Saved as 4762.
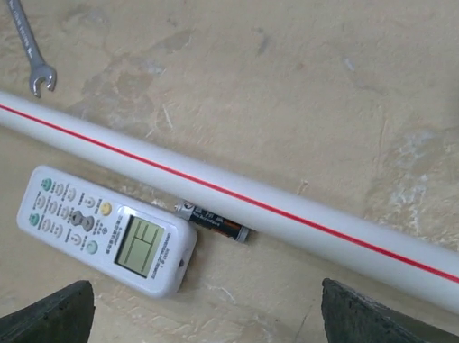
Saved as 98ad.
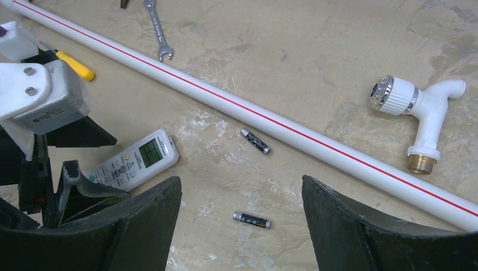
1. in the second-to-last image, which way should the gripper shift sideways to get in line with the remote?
left
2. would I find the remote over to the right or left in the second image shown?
left
